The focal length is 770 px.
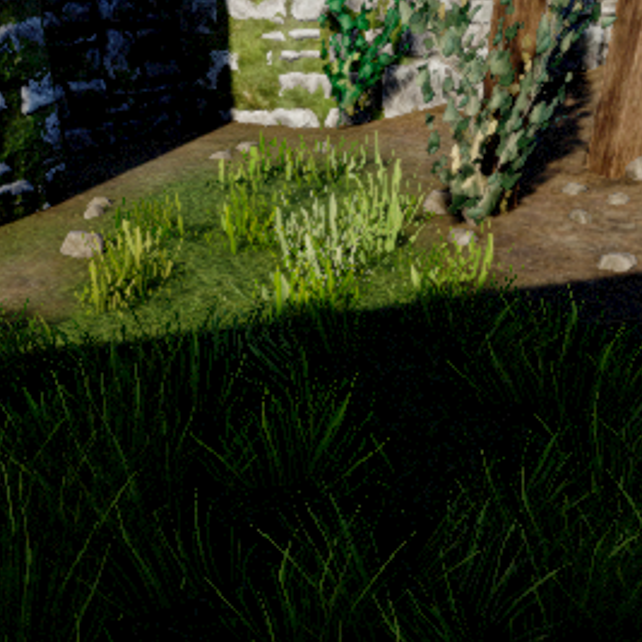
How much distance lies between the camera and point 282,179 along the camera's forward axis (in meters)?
7.76

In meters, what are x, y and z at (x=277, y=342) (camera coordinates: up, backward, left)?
(-0.15, -4.56, 0.27)

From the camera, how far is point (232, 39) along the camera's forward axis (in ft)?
32.4

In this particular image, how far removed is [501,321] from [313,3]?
20.4ft

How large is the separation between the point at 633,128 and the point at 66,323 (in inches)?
203

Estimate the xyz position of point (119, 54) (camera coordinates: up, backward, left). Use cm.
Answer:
(304, -932, 241)

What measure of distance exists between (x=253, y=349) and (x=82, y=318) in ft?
4.61

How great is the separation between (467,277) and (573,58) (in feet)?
20.7

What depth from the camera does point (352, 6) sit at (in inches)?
369

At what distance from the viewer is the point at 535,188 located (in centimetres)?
725

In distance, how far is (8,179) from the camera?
6.51 metres

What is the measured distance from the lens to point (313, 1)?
30.6 ft

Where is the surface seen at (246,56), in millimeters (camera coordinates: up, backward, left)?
(3135, -9862, 967)

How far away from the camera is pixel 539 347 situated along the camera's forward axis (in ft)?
13.6

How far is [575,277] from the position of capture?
5.46 m

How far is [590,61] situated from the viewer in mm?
10304

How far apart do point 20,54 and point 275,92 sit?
3.93 meters
